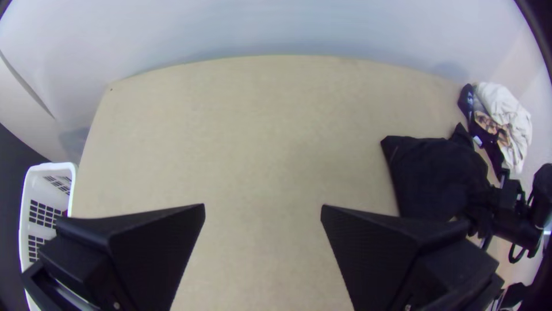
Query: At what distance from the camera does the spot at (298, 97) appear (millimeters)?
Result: 333 millimeters
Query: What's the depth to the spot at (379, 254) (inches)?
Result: 2 inches
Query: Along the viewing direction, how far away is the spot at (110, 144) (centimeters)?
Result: 31 centimeters
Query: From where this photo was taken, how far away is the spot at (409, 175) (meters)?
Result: 0.26 meters
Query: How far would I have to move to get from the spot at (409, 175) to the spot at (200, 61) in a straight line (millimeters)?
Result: 461 millimeters
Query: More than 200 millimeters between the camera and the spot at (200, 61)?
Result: yes
